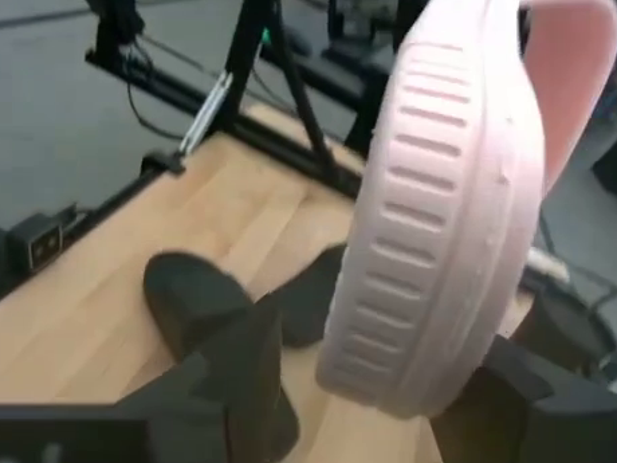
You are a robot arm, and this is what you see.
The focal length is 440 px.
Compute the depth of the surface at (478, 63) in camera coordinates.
2.7 in
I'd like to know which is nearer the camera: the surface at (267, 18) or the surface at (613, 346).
the surface at (613, 346)
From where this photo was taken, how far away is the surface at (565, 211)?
138.5 in
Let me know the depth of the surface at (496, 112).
2.5 in
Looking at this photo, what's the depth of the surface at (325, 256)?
24.9 in
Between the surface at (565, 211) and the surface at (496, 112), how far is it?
158.6 in
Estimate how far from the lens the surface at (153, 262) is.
20.0 in
